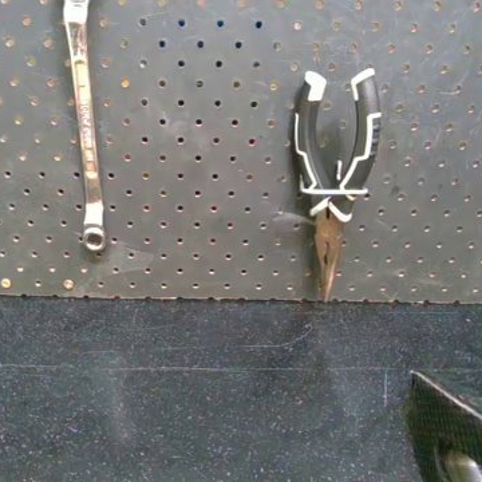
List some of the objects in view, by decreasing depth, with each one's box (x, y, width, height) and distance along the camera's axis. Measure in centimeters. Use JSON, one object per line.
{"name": "silver metal wrench", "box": [63, 0, 44, 252], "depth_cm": 31.6}
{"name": "black needle-nose pliers", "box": [293, 68, 89, 233], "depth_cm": 29.3}

